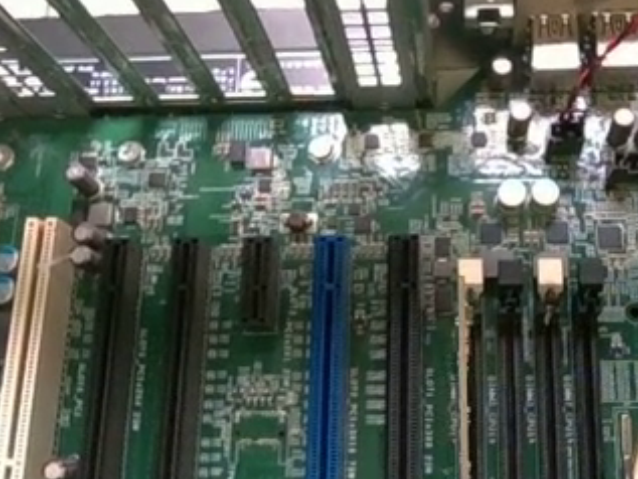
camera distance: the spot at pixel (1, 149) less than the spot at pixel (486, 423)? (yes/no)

No.

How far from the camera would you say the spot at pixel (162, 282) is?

I'd estimate 238 mm.

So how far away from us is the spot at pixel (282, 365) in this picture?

Approximately 224 mm.

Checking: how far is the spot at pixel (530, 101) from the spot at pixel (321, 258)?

79 mm or so.

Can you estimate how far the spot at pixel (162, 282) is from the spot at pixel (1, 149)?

My estimate is 70 mm.

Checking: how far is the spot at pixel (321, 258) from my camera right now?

Roughly 222 mm.

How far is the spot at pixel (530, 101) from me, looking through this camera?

The camera is 234 mm from the spot at pixel (530, 101).

